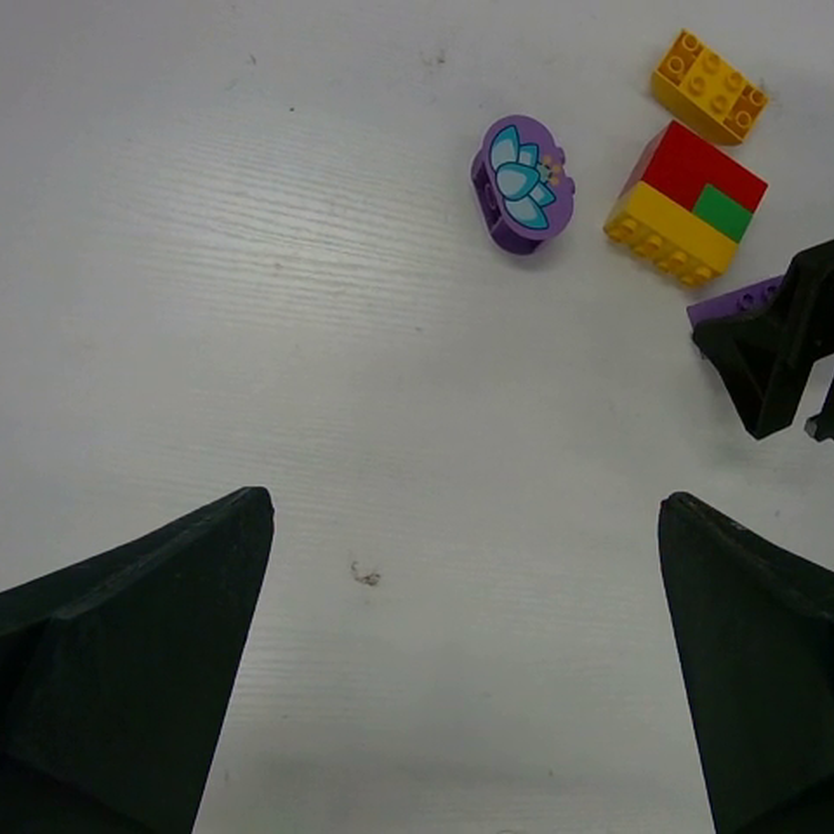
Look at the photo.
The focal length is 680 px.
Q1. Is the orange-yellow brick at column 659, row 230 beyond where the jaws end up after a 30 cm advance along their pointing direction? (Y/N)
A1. N

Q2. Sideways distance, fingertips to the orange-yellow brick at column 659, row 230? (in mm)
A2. 93 mm to the right.

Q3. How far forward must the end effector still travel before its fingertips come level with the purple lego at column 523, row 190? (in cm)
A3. The purple lego at column 523, row 190 is 21.7 cm ahead.

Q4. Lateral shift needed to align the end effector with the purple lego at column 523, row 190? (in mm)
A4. About 23 mm to the right, I think.

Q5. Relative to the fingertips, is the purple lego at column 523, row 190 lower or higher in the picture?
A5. In the picture, the purple lego at column 523, row 190 appears higher than the fingertips.

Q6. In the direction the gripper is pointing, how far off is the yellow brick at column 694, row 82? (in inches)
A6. Something like 11.5 in.

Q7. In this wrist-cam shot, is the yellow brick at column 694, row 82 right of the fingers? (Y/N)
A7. Y

